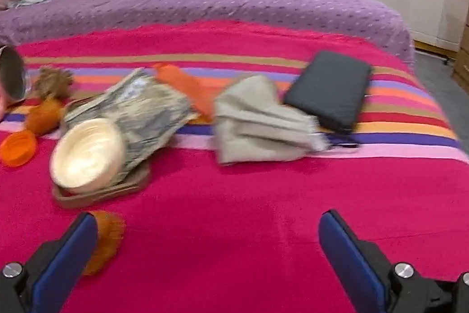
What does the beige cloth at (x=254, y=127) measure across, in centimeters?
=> 7.8
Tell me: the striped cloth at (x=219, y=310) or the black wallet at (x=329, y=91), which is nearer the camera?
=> striped cloth
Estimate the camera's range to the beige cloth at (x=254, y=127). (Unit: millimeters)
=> 211
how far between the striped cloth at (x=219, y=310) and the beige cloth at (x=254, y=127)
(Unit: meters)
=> 0.134
